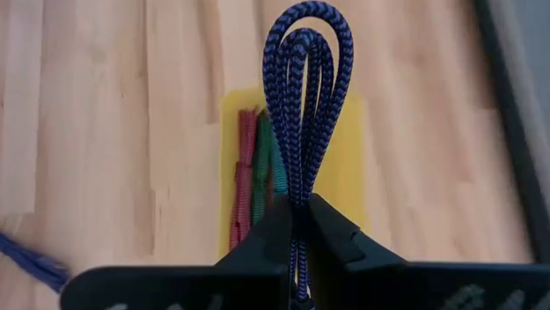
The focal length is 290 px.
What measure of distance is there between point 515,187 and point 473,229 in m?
0.07

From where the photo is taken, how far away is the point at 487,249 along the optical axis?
29.8cm

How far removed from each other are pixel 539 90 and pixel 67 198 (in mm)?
537

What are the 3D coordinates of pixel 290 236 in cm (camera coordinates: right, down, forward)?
(0.4, 2.1, 7.2)

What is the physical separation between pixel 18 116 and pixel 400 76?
458 mm

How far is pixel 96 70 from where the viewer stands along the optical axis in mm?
346

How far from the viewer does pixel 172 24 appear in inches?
13.92

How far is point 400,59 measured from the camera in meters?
0.34

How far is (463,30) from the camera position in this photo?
340 mm

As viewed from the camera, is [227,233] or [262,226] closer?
[262,226]

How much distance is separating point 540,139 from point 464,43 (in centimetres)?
13.2

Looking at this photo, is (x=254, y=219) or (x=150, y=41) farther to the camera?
(x=150, y=41)

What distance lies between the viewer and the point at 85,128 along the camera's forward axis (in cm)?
33.3

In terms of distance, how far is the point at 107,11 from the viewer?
36.0cm

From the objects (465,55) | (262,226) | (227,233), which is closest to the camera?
(262,226)

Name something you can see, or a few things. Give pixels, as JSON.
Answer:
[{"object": "folded dark-purple braided cable", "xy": [304, 92]}, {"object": "maroon cable", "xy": [245, 176]}, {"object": "green cable", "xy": [261, 165]}]

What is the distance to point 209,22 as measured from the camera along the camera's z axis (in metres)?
0.35

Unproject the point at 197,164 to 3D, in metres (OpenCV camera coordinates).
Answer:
(-0.087, 0.011, 0.321)
